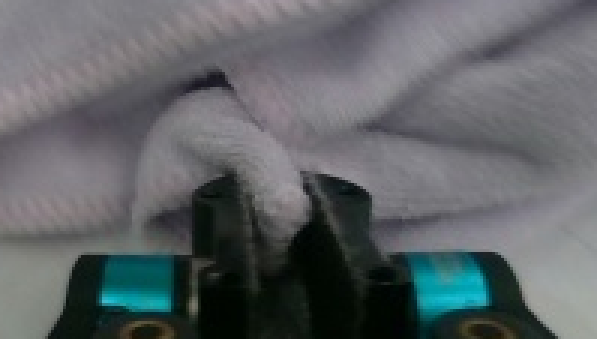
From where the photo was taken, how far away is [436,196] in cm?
10.3

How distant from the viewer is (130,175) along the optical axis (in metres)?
0.099

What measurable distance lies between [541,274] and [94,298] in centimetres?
8.1

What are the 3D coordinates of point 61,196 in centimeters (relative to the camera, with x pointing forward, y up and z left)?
(9.6, -0.4, 3.6)

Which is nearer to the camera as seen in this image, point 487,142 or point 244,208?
point 244,208

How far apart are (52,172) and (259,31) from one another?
0.038 m

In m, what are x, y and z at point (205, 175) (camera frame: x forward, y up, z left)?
(0.090, -0.001, 0.013)

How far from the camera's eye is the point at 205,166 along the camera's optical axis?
89 mm

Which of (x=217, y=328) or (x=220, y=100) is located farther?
(x=220, y=100)

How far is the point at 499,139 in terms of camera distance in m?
0.106

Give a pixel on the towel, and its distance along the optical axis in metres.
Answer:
[217, 148], 0.086 metres

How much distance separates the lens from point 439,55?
0.102m

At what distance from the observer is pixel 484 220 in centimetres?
11.8

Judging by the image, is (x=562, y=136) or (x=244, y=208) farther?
(x=562, y=136)

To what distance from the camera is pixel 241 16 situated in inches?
3.55

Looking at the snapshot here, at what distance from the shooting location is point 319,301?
3.16 inches

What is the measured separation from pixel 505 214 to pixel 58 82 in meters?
0.080
